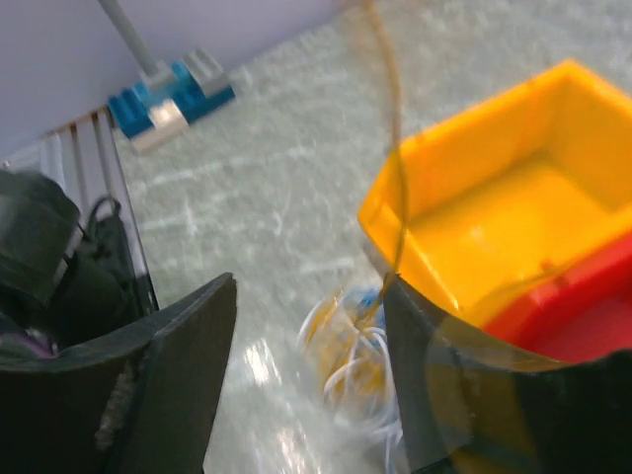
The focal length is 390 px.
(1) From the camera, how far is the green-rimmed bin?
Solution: No green-rimmed bin visible.
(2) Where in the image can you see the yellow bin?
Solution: (x=513, y=197)
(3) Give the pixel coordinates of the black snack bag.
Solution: Not in the image.
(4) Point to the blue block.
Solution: (x=178, y=99)
